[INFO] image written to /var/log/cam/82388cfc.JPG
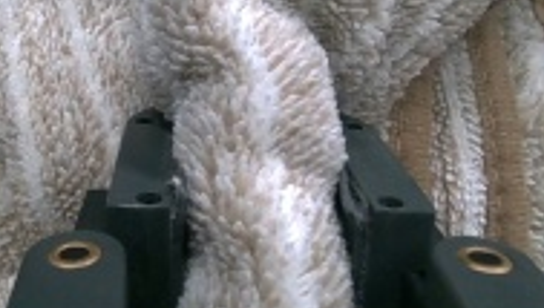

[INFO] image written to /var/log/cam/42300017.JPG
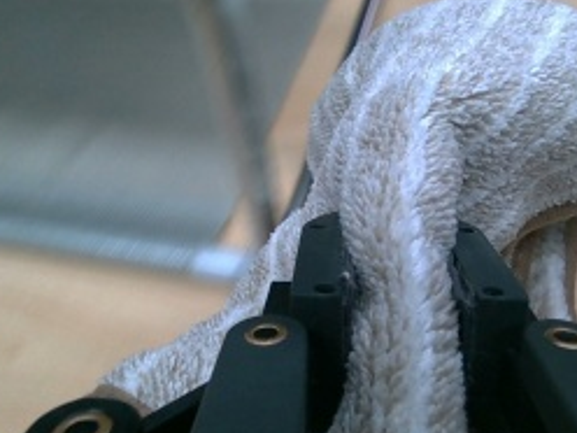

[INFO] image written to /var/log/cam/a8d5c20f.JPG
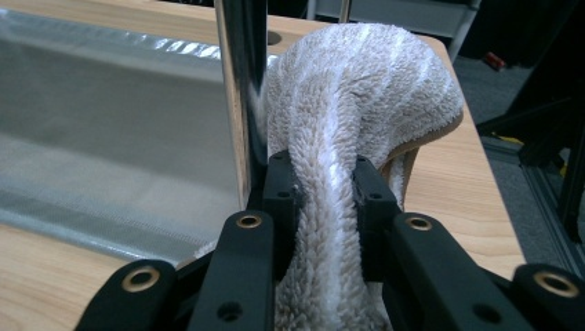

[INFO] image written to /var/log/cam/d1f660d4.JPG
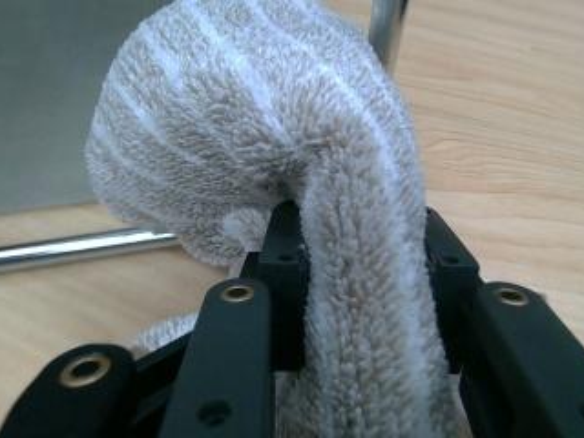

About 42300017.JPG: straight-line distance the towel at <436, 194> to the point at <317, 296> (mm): 30
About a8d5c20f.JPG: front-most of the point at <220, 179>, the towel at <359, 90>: towel at <359, 90>
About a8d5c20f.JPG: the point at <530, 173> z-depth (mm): 1153
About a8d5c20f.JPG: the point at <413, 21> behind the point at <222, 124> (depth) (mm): 1185
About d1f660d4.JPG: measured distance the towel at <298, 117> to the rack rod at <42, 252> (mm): 135
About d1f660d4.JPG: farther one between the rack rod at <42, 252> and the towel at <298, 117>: rack rod
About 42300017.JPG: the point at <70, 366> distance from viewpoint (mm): 164
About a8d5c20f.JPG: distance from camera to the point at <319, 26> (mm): 449
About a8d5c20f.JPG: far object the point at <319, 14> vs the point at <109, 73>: point at <319, 14>
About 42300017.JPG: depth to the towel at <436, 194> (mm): 89
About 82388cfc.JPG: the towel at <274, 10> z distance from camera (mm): 87
